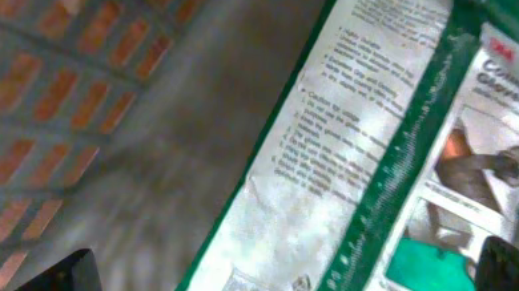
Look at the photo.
What's the approach-axis offset to the green packet near x=453, y=63 from the fingertips, in mm?
approx. 117 mm
Is the green packet near x=453, y=63 on the left or right of the gripper as seen in the photo?
right
